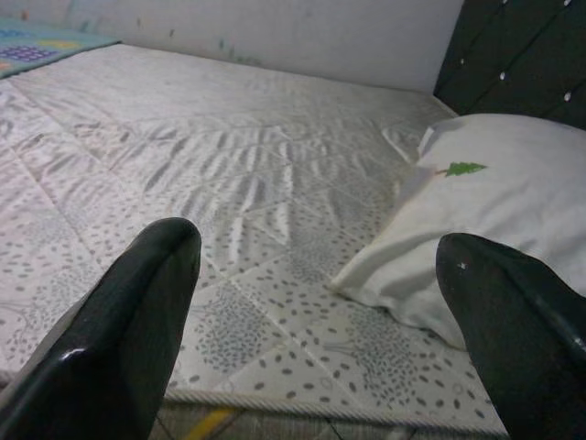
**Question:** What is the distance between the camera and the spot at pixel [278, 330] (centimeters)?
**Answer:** It's about 36.0 centimetres away.

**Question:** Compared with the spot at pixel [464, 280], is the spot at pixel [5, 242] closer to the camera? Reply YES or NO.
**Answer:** NO

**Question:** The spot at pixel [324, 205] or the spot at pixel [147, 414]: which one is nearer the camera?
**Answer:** The spot at pixel [147, 414] is closest.

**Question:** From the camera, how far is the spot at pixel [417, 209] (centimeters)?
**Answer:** I'd estimate 41.5 centimetres.

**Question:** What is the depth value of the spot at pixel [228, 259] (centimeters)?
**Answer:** That's 43.5 centimetres.

